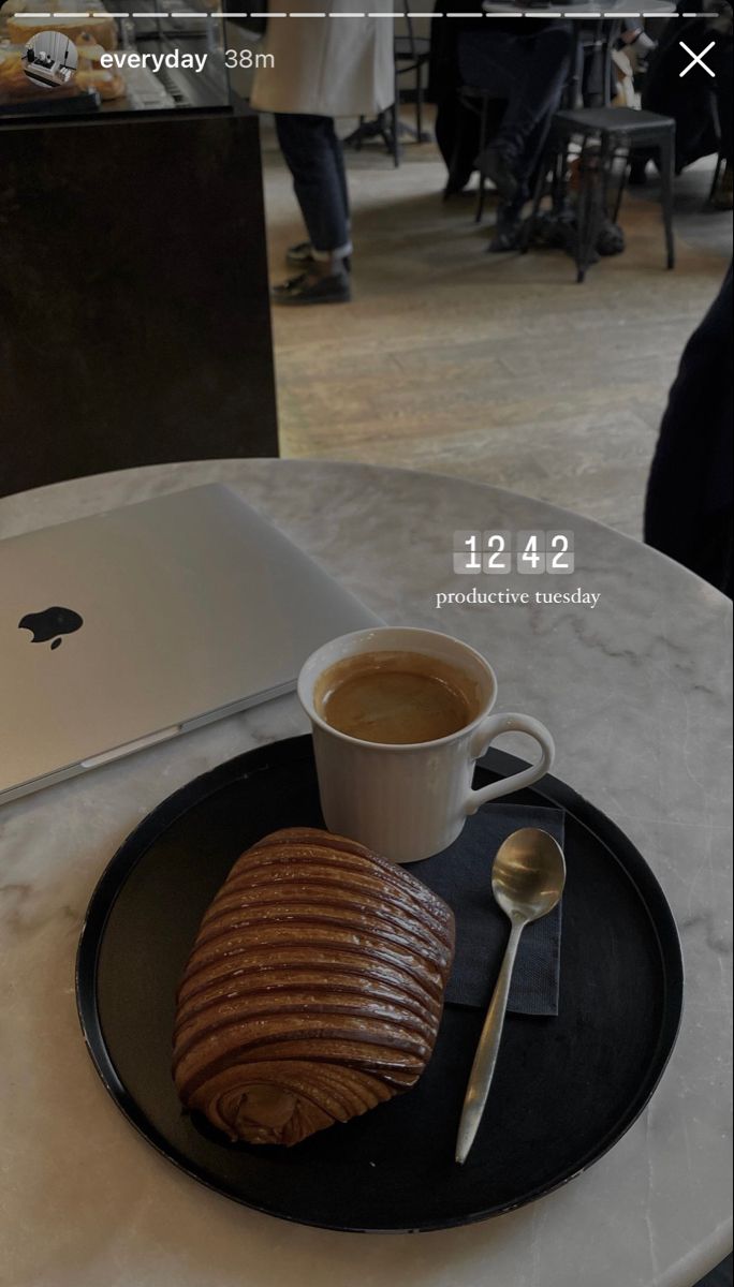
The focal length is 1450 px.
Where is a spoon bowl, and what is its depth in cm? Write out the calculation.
Location: (528, 874)
Endpoints: (523, 920), (534, 826)
Apparent size = sqrt((534 - 523)^2 + (920 - 826)^2) = 95 px
True size: about 4.0 cm
Distance from the camera = focal length * true size / apparent size = 1450 * 4.0 / 95 = 61.1 cm
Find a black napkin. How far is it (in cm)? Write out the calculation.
Location: (489, 920)
Endpoints: (479, 810), (510, 1008)
Apparent size = sqrt((510 - 479)^2 + (1008 - 810)^2) = 200 px
True size: about 8.3 cm
Distance from the camera = focal length * true size / apparent size = 1450 * 8.3 / 200 = 60.2 cm
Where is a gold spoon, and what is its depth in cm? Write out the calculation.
Location: (523, 903)
Endpoints: (461, 1160), (539, 831)
Apparent size = sqrt((539 - 461)^2 + (1160 - 831)^2) = 338 px
True size: about 14.3 cm
Distance from the camera = focal length * true size / apparent size = 1450 * 14.3 / 338 = 61.3 cm
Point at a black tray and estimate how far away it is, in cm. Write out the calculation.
Location: (416, 1128)
Endpoints: (82, 959), (663, 1067)
Apparent size = sqrt((663 - 82)^2 + (1067 - 959)^2) = 591 px
True size: about 22.9 cm
Distance from the camera = focal length * true size / apparent size = 1450 * 22.9 / 591 = 56.2 cm
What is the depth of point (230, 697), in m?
0.716
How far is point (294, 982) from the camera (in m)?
0.516
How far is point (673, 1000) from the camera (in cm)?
57.0
